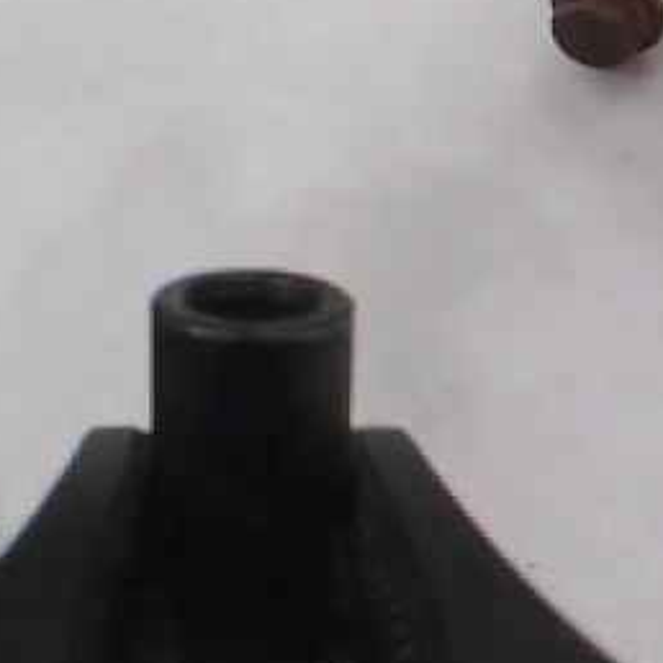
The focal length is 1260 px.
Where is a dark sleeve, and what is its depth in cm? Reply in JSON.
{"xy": [253, 368], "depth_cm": 10.2}
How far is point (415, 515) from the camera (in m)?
0.097
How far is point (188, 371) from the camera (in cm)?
10.4
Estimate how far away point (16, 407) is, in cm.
23.2
